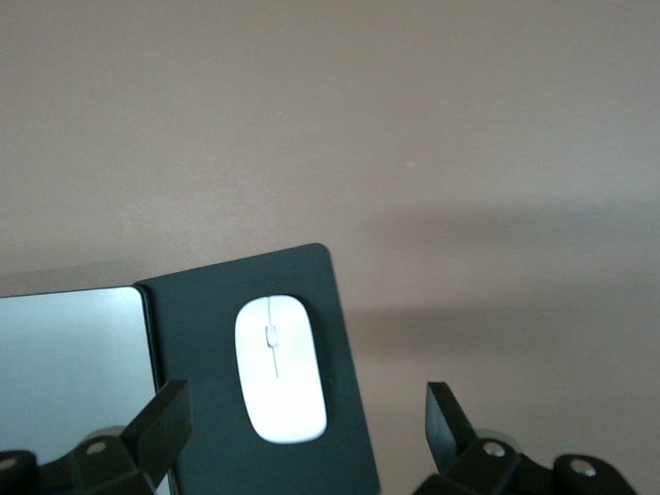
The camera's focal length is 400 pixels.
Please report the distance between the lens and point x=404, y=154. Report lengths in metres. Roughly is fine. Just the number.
0.29

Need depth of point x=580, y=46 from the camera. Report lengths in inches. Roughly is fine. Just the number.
11

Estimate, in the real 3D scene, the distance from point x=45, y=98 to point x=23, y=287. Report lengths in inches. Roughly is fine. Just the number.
6

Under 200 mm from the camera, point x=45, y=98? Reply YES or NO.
NO.

